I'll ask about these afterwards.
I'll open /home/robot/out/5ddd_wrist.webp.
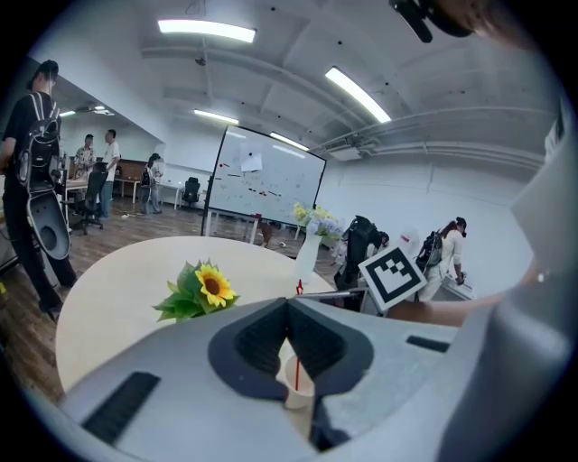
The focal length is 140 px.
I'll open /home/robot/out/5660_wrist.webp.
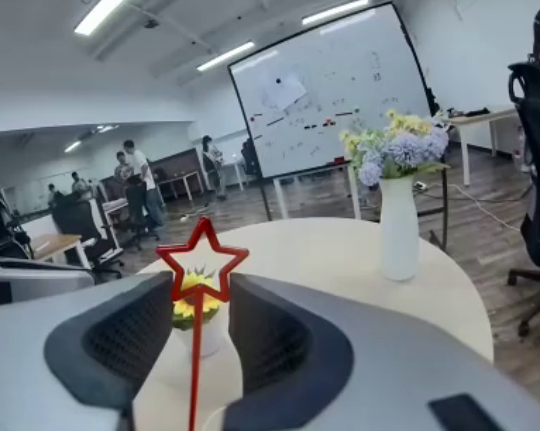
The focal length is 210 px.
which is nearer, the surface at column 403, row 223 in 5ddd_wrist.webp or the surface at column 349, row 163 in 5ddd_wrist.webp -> the surface at column 403, row 223 in 5ddd_wrist.webp
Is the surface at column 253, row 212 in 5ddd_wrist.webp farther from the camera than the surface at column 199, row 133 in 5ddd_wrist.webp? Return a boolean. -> false
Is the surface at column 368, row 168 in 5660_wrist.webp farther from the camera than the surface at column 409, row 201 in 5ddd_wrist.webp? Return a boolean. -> false
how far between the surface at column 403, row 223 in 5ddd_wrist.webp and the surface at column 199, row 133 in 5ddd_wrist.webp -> 5.95 metres
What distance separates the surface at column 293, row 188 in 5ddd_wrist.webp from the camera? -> 1.49 metres
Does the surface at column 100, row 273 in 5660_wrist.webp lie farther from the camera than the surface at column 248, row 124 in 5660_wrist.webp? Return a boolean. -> true
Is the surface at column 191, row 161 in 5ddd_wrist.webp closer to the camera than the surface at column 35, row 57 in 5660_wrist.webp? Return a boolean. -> false
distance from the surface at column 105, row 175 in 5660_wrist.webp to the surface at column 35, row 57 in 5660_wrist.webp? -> 3.00 metres
